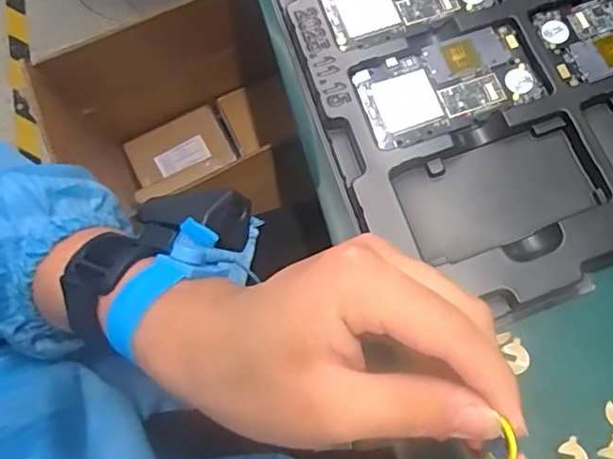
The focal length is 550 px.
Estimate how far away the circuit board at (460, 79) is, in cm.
39.6
